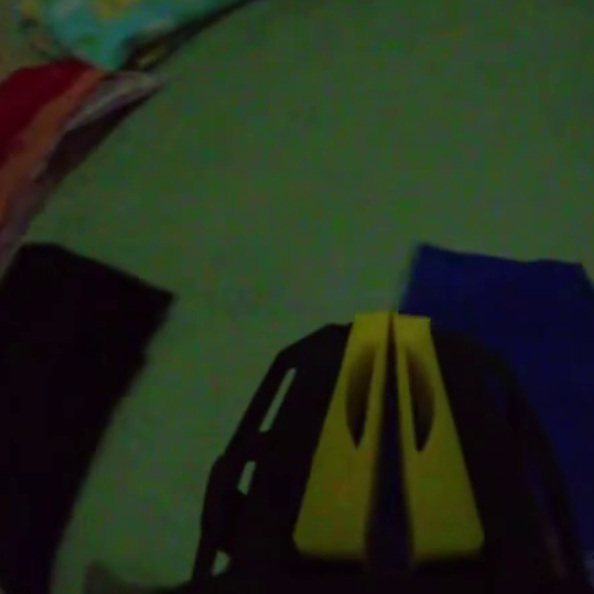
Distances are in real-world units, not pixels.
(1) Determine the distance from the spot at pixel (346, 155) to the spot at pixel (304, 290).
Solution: ~15.3cm
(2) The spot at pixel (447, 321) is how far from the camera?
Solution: ~24.3cm
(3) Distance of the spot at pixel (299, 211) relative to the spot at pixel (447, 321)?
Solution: ~16.7cm
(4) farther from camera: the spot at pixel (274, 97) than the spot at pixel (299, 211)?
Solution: Yes
